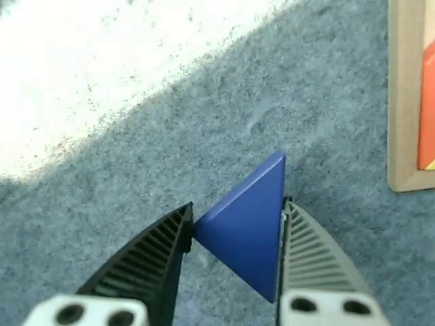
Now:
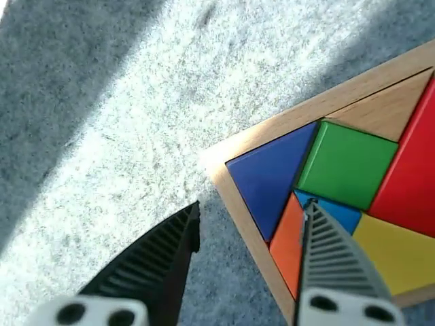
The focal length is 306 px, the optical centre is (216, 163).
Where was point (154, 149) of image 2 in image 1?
out of view
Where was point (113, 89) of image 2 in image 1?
out of view
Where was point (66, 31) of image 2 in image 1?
out of view
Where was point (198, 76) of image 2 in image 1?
out of view
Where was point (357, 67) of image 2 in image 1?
out of view
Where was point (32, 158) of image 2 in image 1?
out of view
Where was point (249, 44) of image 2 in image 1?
out of view
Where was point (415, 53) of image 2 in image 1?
out of view
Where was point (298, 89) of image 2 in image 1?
out of view
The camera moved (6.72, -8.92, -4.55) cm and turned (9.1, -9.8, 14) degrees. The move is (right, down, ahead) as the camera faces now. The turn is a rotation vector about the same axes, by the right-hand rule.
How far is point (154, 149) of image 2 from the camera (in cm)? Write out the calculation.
Same point in image 1: out of view, so can't triangulate
Estimated depth ≈ 16.9 cm
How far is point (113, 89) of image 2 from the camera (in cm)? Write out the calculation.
Same point in image 1: out of view, so can't triangulate
Estimated depth ≈ 16.4 cm
